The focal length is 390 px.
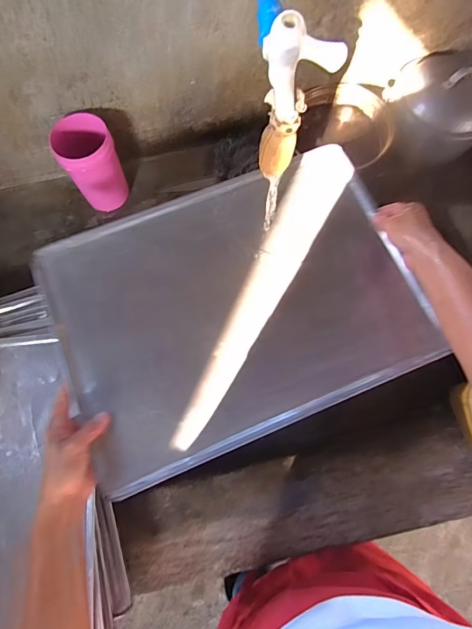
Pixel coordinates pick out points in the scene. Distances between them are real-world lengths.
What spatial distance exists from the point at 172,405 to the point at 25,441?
224mm

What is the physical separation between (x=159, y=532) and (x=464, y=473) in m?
0.435

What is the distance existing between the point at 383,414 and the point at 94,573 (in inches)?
17.04

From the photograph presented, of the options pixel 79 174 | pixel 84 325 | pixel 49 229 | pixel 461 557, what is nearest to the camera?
pixel 84 325

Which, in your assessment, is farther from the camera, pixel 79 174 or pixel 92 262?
pixel 79 174

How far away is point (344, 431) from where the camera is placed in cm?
56.9

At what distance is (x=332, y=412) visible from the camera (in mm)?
575

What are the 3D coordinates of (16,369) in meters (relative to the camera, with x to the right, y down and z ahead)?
(-0.316, 0.079, 0.551)

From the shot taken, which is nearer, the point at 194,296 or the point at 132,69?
the point at 194,296

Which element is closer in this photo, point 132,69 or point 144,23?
point 144,23

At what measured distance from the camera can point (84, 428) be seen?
42.9 cm

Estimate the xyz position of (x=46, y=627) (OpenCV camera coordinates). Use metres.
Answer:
(-0.168, 0.278, 0.337)

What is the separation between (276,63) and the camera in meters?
0.336

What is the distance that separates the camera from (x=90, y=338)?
0.476m

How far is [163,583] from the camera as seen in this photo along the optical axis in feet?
1.682

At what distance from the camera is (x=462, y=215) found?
0.681m

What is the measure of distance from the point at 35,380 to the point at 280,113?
1.542 feet

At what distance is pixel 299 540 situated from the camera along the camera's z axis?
532mm

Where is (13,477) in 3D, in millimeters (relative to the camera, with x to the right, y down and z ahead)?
(-288, 210, 492)

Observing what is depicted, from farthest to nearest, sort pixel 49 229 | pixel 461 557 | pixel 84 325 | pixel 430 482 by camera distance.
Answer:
pixel 461 557
pixel 49 229
pixel 430 482
pixel 84 325

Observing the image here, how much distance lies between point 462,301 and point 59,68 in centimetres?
58.9

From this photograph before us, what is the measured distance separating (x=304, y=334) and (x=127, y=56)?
45.1 centimetres

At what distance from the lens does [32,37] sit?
1.590ft
